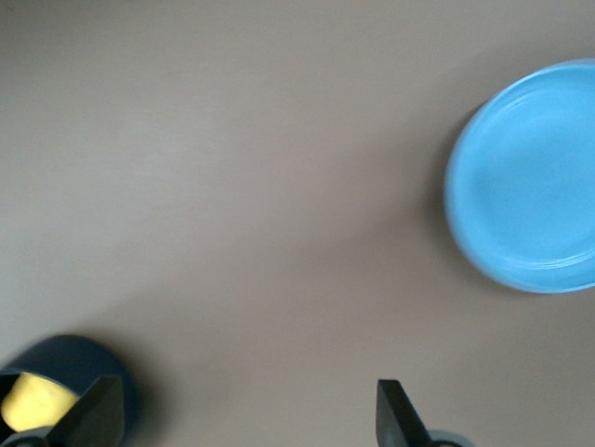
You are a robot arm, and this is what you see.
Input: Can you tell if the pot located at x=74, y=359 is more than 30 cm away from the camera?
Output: Yes.
